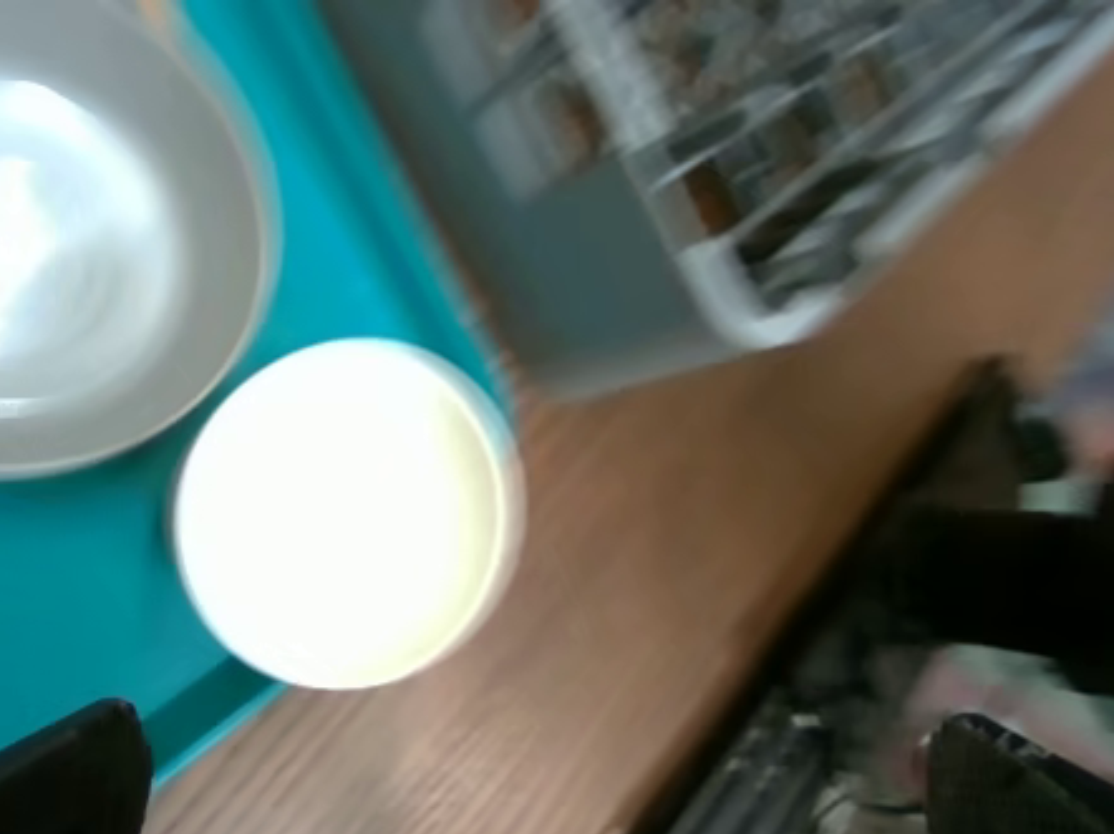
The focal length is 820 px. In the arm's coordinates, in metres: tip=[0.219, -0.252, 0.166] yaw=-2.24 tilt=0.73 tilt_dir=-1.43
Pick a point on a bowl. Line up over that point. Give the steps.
Bowl: pixel (346, 515)
Spot straight below the gripper: (302, 628)
Offset right in the image ≈ 0.009 m
Offset up in the image ≈ 0.024 m
Image right, in the arm's axes = (cos(yaw), sin(yaw)) = (cos(-2.24), sin(-2.24)) = (-0.620, -0.784)
Image up, in the arm's axes = (-sin(yaw), cos(yaw)) = (0.784, -0.620)
Move = offset right × image right + offset up × image up = 0.009 × (-0.620, -0.784) + 0.024 × (0.784, -0.620) = (0.013, -0.022) m
Goal = tip + move = (0.219, -0.252) + (0.013, -0.022) = (0.232, -0.274) m
Length of the move = √(0.013² + (-0.022)²) = 0.026 m
Lined up before the move (within 0.02 m)? 0.026 ≥ 0.02, so no
